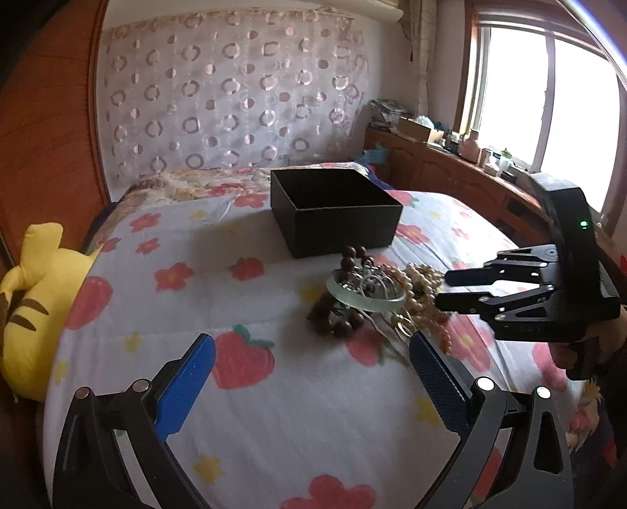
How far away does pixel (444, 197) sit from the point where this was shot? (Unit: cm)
47.6 centimetres.
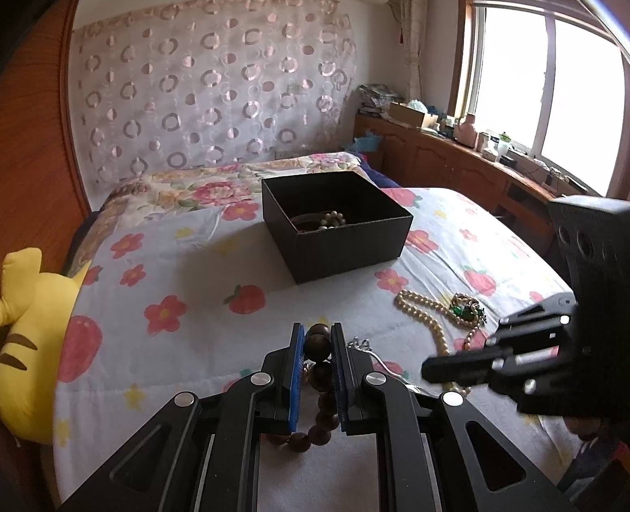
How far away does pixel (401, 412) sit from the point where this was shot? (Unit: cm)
5.9 centimetres.
